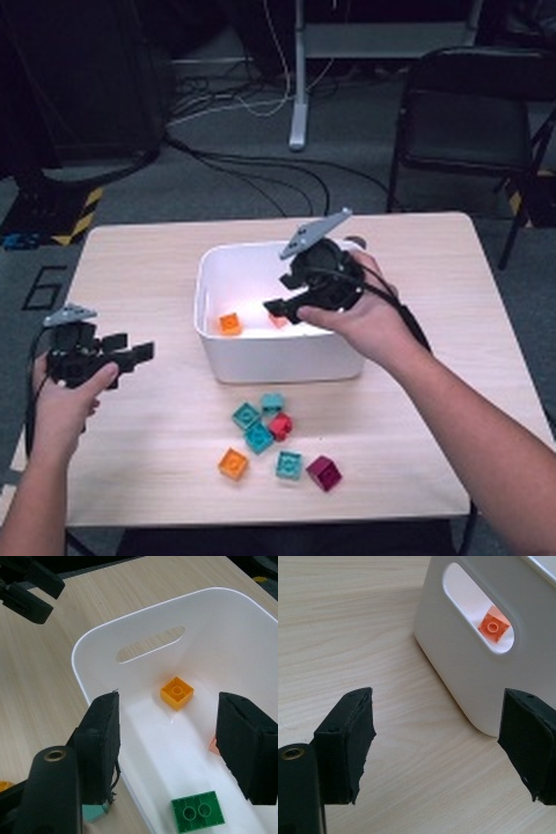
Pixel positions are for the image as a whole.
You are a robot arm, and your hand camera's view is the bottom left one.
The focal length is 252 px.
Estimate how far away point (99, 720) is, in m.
0.079
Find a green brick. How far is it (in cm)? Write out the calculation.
Location: (197, 809)
Opposite edges: (174, 817), (219, 807)
Size in the image = √((219 - 174)² + (817 - 807)²) = 46 px
True size ≈ 4.7 cm
Distance from the camera = focal length · true size / size in the image = 252 · 4.7 / 46 = 25.7 cm
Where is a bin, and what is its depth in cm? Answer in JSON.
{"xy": [261, 631], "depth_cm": 24.1}
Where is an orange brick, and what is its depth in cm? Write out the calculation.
Location: (176, 692)
Opposite edges: (166, 704), (185, 681)
Size in the image = √((185 - 166)² + (704 - 681)²) = 30 px
True size ≈ 3.8 cm
Distance from the camera = focal length · true size / size in the image = 252 · 3.8 / 30 = 31.9 cm
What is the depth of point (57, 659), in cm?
37.4
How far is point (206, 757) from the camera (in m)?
0.306
